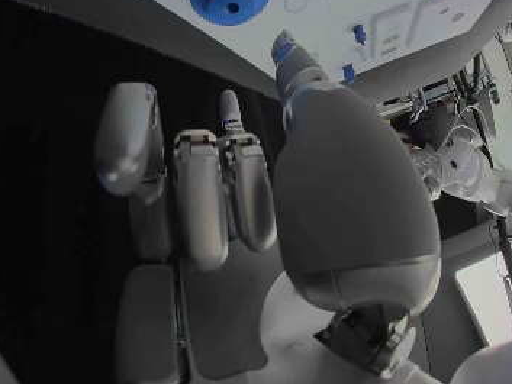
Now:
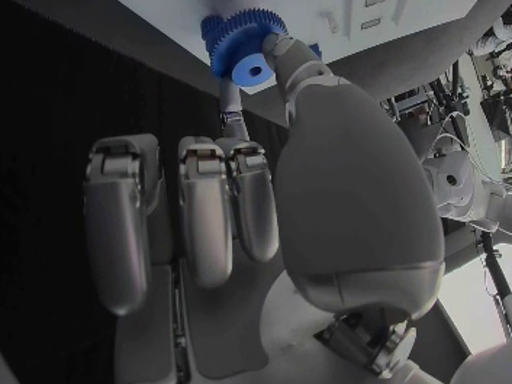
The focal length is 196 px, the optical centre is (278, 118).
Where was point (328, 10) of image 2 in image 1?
[359, 47]
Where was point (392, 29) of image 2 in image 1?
[405, 50]
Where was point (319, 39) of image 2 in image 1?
[353, 62]
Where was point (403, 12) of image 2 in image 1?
[413, 40]
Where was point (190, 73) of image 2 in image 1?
[265, 86]
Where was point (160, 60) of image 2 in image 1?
[248, 80]
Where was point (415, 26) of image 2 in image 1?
[424, 45]
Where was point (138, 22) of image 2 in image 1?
[243, 62]
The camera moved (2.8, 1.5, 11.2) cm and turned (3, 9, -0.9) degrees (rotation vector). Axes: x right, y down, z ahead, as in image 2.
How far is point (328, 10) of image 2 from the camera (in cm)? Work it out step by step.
In image 1: (359, 47)
Lens distortion: too large to triangulate
Depth by eye ≈ 17.3 cm
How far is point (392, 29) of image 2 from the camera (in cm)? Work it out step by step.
In image 1: (405, 50)
Lens distortion: too large to triangulate
Depth by eye ≈ 22.3 cm
